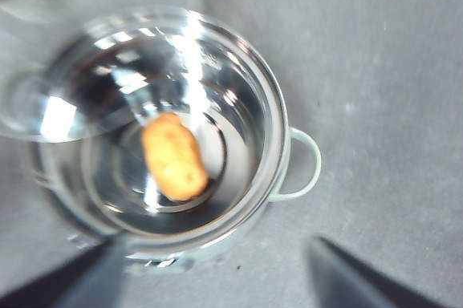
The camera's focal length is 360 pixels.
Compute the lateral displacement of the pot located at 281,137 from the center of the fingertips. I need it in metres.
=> right 0.053 m
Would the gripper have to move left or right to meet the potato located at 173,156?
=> left
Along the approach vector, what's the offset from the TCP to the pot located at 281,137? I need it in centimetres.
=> 19.8 cm
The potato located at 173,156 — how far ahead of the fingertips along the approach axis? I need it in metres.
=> 0.213 m
